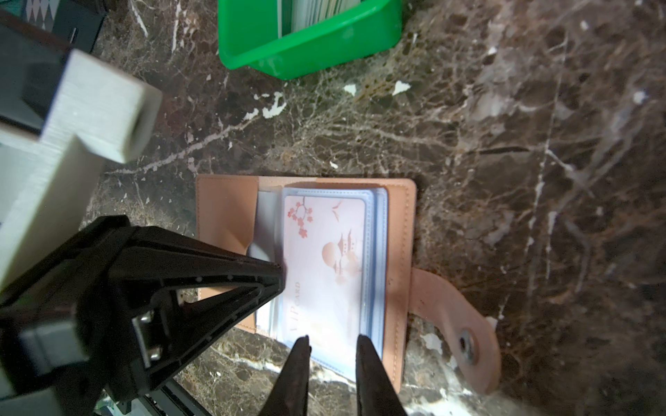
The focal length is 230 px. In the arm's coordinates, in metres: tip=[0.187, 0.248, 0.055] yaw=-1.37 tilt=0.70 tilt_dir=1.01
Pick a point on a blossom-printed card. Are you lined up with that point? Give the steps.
Blossom-printed card: pixel (324, 221)
Going straight down, the gripper lands at: (361, 318)
Error right in the image ≈ -0.021 m
Error up in the image ≈ 0.047 m
Image right, in the arm's axes = (cos(yaw), sin(yaw)) = (cos(-1.37), sin(-1.37)) = (0.199, -0.980)
Image up, in the arm's axes = (-sin(yaw), cos(yaw)) = (0.980, 0.199)
Move = error right × image right + error up × image up = -0.021 × (0.199, -0.980) + 0.047 × (0.980, 0.199) = (0.042, 0.030) m
Target = tip + move = (0.187, 0.248) + (0.042, 0.030) = (0.229, 0.278) m
Distance to move = √(0.042² + 0.030²) = 0.052 m
Lined up (within 0.02 m)? 0.052 ≥ 0.02, so no
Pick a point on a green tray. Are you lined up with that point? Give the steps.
Green tray: pixel (364, 31)
Going straight down, the gripper lands at: (361, 318)
Error right in the image ≈ 0.009 m
Error up in the image ≈ 0.126 m
Image right, in the arm's axes = (cos(yaw), sin(yaw)) = (cos(-1.37), sin(-1.37)) = (0.199, -0.980)
Image up, in the arm's axes = (-sin(yaw), cos(yaw)) = (0.980, 0.199)
Move = error right × image right + error up × image up = 0.009 × (0.199, -0.980) + 0.126 × (0.980, 0.199) = (0.125, 0.016) m
Target = tip + move = (0.187, 0.248) + (0.125, 0.016) = (0.312, 0.264) m
Distance to move = √(0.125² + 0.016²) = 0.126 m
Lined up (within 0.02 m)? 0.126 ≥ 0.02, so no
